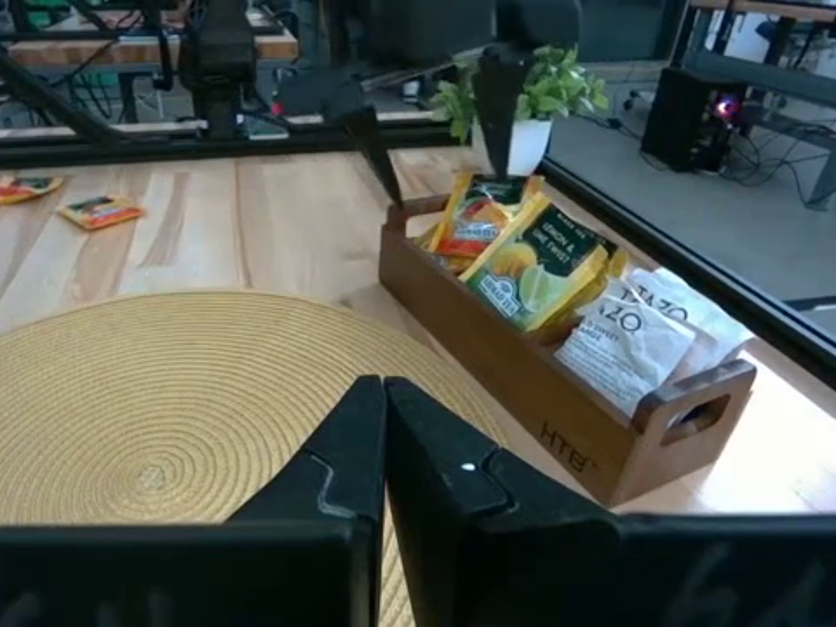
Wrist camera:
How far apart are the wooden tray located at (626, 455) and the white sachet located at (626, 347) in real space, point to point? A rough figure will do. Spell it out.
five centimetres
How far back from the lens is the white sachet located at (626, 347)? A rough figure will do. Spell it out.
twenty-eight centimetres
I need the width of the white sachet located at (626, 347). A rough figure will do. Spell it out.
five centimetres
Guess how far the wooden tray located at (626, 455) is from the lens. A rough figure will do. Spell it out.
twenty-six centimetres
